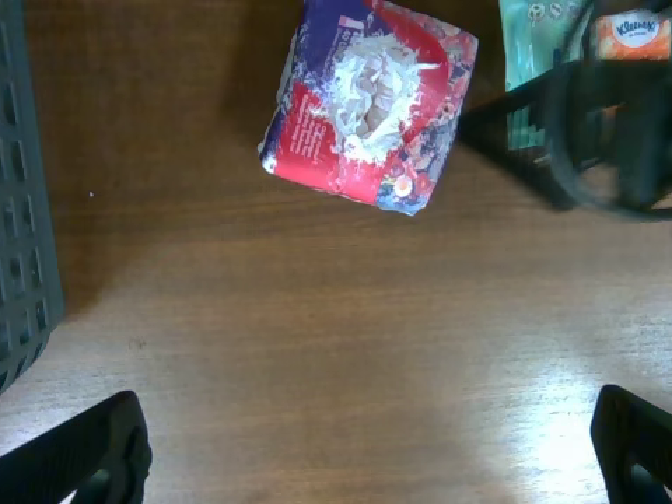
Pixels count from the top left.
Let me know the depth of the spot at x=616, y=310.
~15.7 inches

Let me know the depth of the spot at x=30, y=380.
~15.7 inches

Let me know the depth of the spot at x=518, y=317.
~15.6 inches

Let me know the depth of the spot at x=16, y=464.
~2.7 inches

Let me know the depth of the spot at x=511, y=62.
~13.1 inches

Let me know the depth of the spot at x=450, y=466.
~16.7 inches

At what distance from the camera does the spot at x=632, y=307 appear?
~15.6 inches

